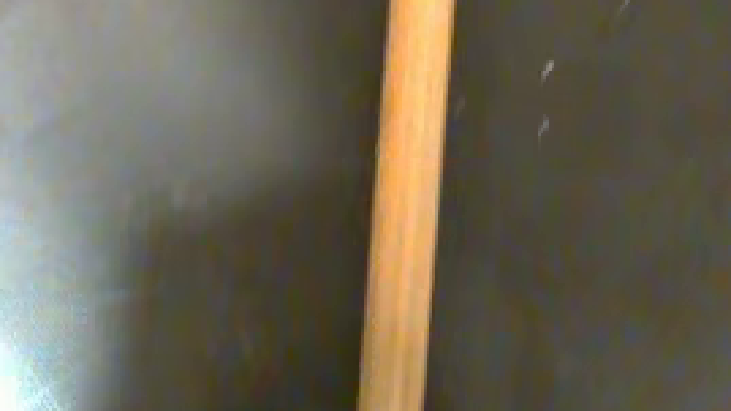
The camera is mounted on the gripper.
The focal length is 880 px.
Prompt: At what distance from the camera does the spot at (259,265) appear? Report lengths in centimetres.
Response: 10.1

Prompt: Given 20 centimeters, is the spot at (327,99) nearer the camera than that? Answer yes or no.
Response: yes

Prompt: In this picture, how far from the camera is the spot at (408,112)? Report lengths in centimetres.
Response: 9.6

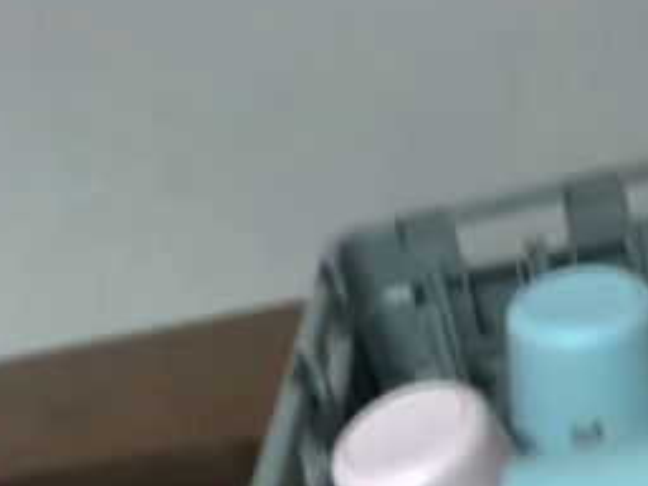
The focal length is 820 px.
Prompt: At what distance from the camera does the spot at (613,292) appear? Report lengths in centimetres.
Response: 29.8

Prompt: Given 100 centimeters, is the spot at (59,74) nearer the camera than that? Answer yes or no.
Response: yes

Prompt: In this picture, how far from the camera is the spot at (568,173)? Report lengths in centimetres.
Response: 57.0

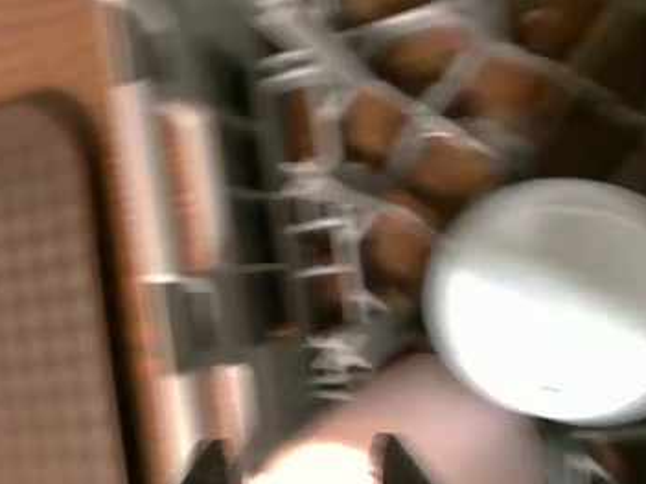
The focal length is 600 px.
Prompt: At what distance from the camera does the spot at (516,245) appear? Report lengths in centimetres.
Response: 15.1

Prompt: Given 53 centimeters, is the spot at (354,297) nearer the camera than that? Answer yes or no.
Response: yes

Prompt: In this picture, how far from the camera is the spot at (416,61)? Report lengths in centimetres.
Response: 25.6

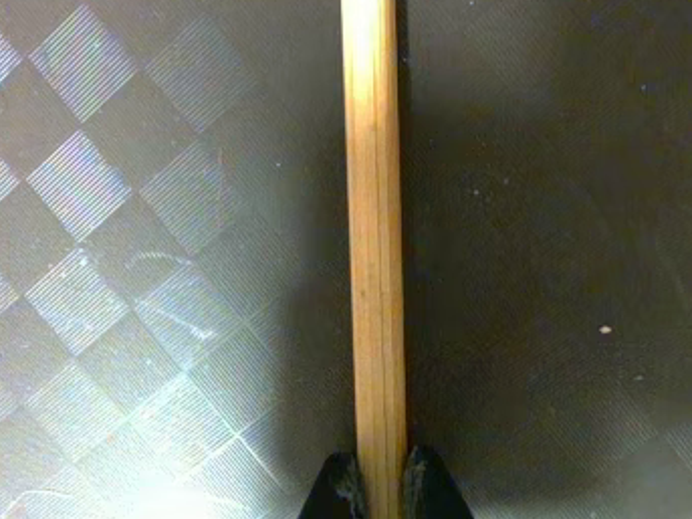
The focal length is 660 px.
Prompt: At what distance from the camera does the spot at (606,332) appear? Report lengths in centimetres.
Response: 9.0

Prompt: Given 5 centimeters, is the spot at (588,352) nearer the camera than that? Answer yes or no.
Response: no

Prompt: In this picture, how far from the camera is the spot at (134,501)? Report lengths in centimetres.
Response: 10.6

